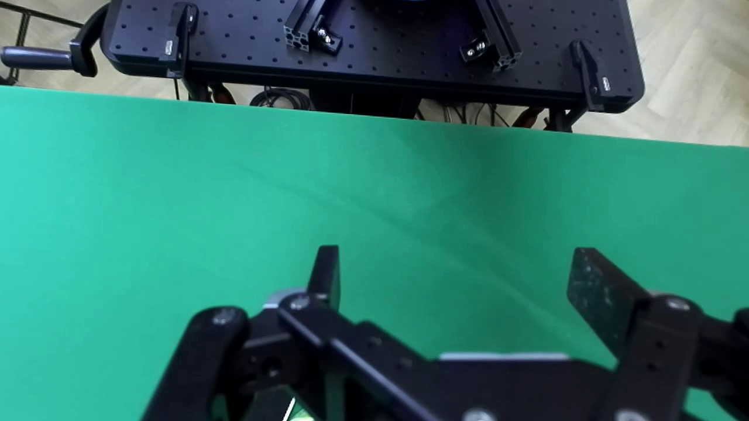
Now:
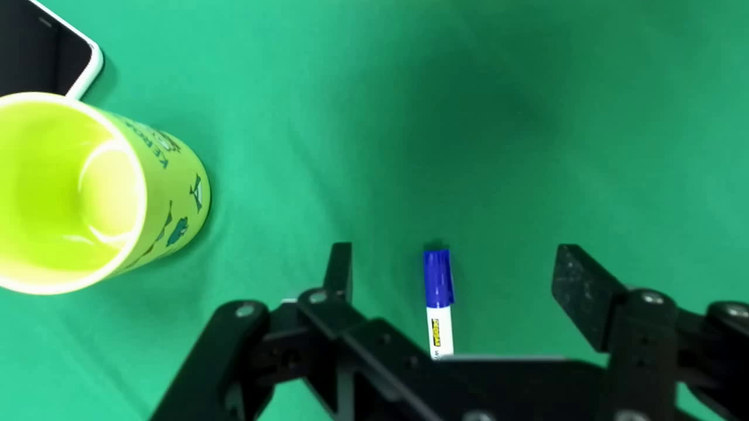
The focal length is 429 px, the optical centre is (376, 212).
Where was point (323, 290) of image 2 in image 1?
on the gripper
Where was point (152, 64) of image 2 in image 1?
hidden
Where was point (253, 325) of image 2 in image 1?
on the gripper
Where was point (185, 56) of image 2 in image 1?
hidden
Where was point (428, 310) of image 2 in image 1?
out of view
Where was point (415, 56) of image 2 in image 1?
[493, 318]
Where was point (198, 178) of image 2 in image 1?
out of view
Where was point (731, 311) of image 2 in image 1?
on the gripper
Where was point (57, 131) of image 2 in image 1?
out of view
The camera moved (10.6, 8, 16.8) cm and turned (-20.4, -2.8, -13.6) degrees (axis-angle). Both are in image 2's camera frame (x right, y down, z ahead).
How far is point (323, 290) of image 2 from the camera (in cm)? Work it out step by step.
Match in image 1: it moves with the camera, so can't triangulate
Estimated depth ~ 12.3 cm
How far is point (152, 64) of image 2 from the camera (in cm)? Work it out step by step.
Match in image 1: hidden, so can't triangulate
Estimated depth ~ 26.8 cm
